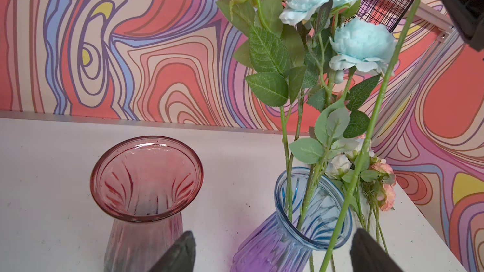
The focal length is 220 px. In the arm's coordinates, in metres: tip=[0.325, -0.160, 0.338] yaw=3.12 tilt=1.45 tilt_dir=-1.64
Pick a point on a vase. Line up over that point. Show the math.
Vase: at (147, 175)
Where the gripper would land: below the image
Gap right in the image ≈ -0.098 m
Gap up in the image ≈ 0.131 m
Image right, in the arm's axes = (cos(yaw), sin(yaw)) = (cos(3.12), sin(3.12)) = (-1.000, 0.022)
Image up, in the arm's axes = (-sin(yaw), cos(yaw)) = (-0.022, -1.000)
Move = gap right × image right + gap up × image up = -0.098 × (-1.000, 0.022) + 0.131 × (-0.022, -1.000) = (0.095, -0.133) m
Target = tip + move = (0.325, -0.160) + (0.095, -0.133) = (0.420, -0.293) m
Length of the move = √(0.095² + (-0.133)²) = 0.163 m
Lined up to begin with (within 0.02 m)? 0.163 ≥ 0.02, so no
